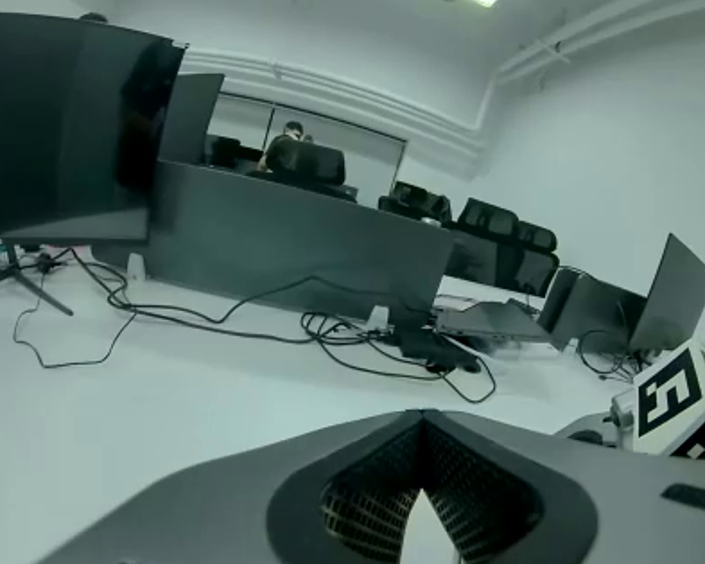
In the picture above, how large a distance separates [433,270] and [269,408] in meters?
0.41

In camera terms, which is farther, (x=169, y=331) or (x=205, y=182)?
(x=205, y=182)

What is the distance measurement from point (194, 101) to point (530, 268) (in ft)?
6.50

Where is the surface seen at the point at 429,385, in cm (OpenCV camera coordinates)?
(13.2, 18.7, 45.2)

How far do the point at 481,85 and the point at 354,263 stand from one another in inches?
140.48

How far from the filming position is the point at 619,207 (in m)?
1.22

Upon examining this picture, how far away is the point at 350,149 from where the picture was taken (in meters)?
3.40

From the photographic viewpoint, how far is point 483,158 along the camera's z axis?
3.12m

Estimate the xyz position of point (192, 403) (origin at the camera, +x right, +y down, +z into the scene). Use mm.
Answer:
(-210, 152, 324)

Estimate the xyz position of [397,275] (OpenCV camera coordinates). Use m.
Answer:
(0.095, -0.013, 0.573)

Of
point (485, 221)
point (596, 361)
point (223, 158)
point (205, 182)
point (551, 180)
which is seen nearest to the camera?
point (205, 182)

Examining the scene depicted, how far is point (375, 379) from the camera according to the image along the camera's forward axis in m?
0.45

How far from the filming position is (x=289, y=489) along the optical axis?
0.190ft

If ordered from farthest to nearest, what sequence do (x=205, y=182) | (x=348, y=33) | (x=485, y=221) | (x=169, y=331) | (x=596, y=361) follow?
(x=348, y=33)
(x=485, y=221)
(x=596, y=361)
(x=205, y=182)
(x=169, y=331)

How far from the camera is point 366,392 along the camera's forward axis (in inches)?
16.25

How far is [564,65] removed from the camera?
1733 mm

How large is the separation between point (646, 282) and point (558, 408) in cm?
143.0

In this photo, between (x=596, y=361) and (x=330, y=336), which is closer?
(x=330, y=336)

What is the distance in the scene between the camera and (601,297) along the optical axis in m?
0.59

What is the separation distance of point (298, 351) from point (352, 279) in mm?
186

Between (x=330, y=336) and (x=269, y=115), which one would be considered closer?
(x=330, y=336)

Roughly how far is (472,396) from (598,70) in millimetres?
2893

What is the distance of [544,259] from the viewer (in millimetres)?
1609
